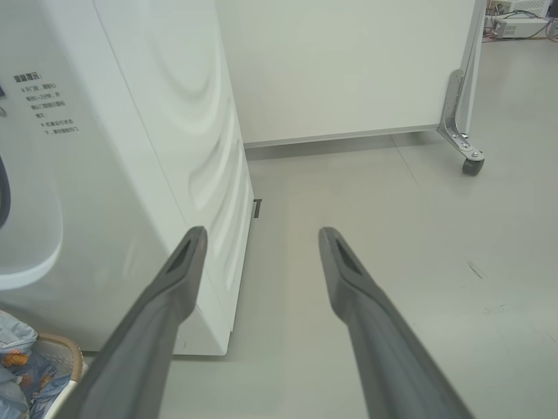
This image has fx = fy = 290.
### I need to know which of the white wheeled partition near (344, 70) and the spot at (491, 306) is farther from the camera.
The white wheeled partition near (344, 70)

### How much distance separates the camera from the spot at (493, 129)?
111.2 centimetres

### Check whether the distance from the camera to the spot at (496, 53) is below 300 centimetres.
Yes

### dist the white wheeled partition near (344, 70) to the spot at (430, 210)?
46.8 centimetres

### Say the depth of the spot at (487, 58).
196.7 centimetres

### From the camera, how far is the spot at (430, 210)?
77.2 centimetres

